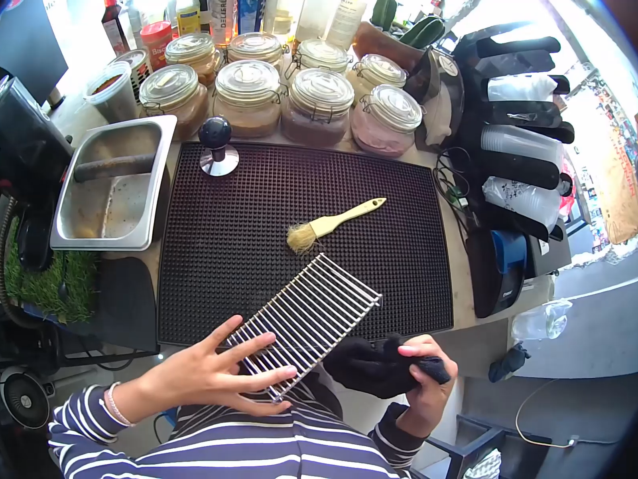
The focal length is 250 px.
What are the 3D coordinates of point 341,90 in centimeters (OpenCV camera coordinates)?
(3.8, -22.2, 31.7)

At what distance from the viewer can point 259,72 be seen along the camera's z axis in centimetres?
28.5

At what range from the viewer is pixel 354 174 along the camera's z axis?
38.5 centimetres

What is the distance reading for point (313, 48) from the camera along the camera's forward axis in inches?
13.30

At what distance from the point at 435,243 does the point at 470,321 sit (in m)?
0.165

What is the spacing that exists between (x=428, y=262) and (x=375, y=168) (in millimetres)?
180

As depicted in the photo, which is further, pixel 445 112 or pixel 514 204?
pixel 445 112

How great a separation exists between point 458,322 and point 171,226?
479 mm

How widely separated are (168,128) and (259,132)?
14.6cm

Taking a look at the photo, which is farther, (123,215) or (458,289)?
(458,289)

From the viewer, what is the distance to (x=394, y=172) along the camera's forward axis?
0.407 metres

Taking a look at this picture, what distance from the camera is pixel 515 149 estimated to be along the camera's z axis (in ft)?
1.055

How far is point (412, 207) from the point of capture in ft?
1.297

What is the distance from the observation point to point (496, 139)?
1.090 ft

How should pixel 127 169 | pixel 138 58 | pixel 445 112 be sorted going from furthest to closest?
pixel 445 112, pixel 138 58, pixel 127 169

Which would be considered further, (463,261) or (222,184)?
(463,261)

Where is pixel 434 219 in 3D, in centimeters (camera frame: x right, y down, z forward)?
(20.8, -3.6, 40.3)

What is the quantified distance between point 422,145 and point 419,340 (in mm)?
389

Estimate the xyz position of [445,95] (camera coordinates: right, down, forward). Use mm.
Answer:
(262, -291, 387)

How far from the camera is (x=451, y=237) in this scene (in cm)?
40.1

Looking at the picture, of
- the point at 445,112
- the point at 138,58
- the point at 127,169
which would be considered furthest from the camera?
the point at 445,112

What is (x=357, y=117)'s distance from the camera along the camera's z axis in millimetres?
382

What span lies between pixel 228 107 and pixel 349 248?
0.888ft
